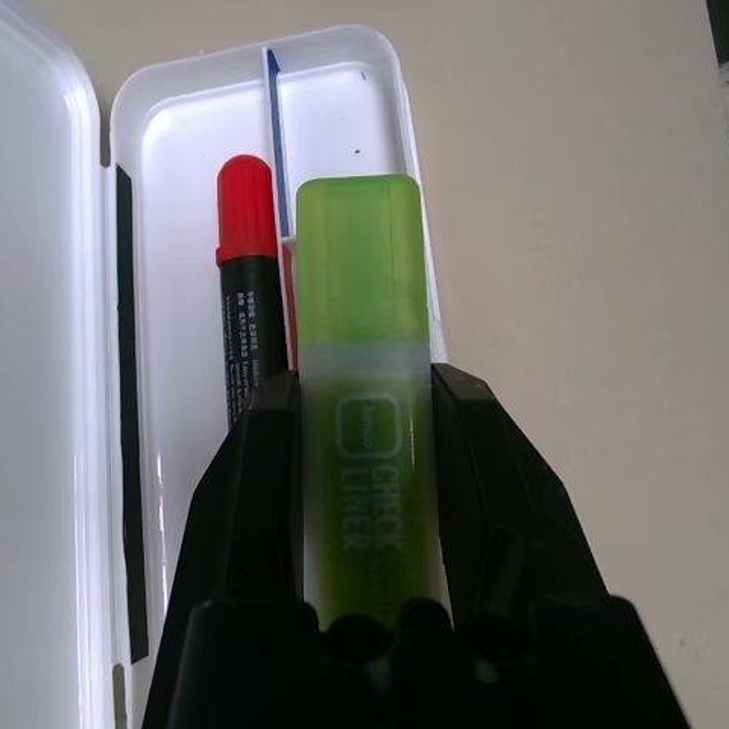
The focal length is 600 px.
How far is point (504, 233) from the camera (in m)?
0.167
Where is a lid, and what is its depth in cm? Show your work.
Pixel: (359, 224)
Endpoints: (298, 262), (424, 257)
Apparent span = sqrt((424 - 298)**2 + (262 - 257)**2) = 126 px
Actual span ~ 2.4 cm
Depth = focal length * actual span / apparent span = 600 * 2.4 / 126 = 11.4 cm
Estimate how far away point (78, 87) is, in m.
0.170
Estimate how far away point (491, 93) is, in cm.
17.5
